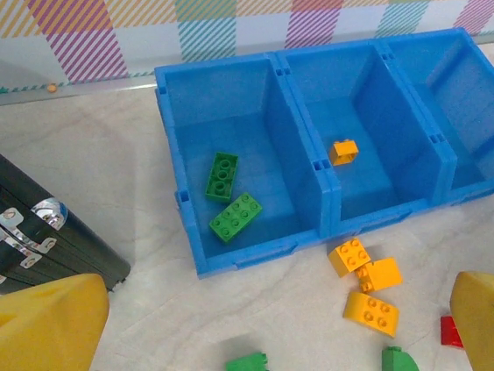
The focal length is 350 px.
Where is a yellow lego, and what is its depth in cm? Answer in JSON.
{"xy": [364, 310], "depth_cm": 39.7}
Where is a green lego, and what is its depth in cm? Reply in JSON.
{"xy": [236, 217], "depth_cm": 42.6}
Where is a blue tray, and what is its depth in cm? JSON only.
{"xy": [412, 112], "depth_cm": 43.0}
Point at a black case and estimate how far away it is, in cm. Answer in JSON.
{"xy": [47, 246], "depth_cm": 22.1}
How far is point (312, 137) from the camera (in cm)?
39.0
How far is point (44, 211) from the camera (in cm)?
21.4
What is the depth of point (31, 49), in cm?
46.6
